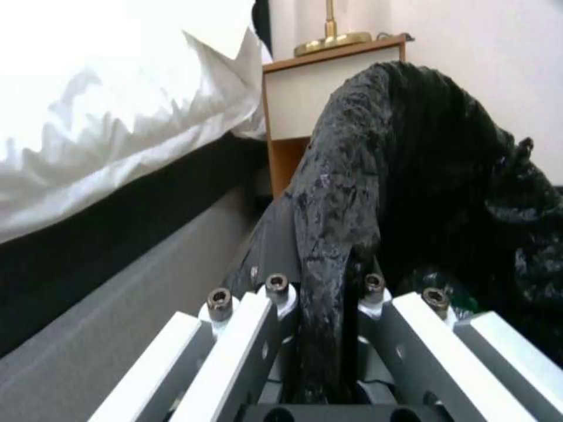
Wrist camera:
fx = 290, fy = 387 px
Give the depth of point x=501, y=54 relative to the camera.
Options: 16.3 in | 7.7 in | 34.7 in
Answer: 34.7 in
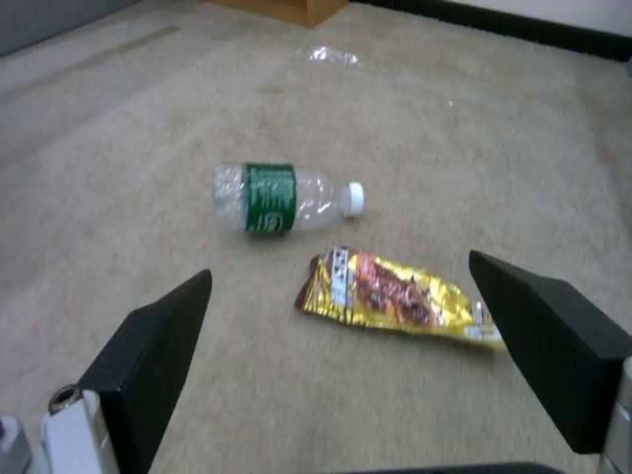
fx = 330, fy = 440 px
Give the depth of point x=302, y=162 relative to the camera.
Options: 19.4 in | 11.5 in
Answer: 19.4 in
